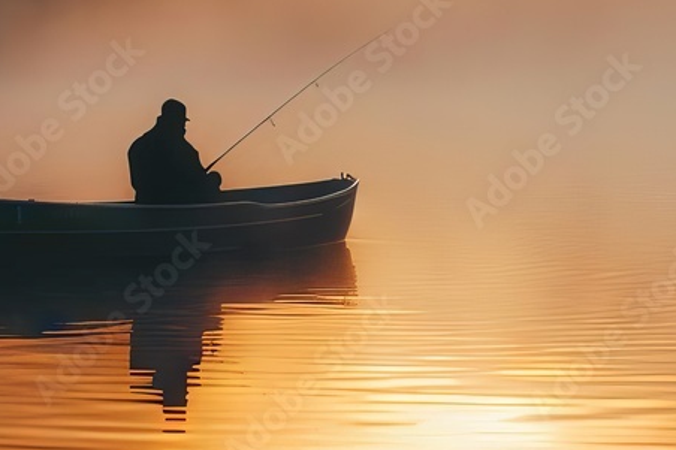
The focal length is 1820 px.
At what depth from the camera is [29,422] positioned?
51.3ft

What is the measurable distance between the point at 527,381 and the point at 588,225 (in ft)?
59.2

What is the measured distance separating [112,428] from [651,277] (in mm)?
13886

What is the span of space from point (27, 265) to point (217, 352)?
6.27m

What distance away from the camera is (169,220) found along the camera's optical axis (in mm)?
26678

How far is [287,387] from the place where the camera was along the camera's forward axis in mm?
17980

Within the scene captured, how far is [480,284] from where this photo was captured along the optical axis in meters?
26.5

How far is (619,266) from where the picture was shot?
29.1 meters

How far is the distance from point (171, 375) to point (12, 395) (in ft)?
6.65

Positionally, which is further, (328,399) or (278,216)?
(278,216)

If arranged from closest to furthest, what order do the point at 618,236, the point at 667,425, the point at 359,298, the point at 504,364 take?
the point at 667,425
the point at 504,364
the point at 359,298
the point at 618,236

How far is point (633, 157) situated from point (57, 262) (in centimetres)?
3761

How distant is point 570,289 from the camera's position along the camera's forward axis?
85.9 ft

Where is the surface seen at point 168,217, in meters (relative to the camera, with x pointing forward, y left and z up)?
(26.64, 2.49, 0.11)

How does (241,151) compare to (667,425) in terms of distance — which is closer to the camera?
(667,425)

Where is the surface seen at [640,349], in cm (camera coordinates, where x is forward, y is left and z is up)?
(2088, -339, -139)

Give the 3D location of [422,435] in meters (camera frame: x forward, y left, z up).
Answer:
(15.56, -0.70, -1.77)

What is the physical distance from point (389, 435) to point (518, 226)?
2050cm

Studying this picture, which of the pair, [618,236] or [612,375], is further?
[618,236]

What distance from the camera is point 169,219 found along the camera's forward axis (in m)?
26.7

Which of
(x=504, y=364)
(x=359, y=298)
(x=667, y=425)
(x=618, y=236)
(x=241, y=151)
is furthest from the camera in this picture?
(x=241, y=151)

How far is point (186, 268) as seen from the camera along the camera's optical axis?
27.3m

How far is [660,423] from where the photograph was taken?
16390 millimetres
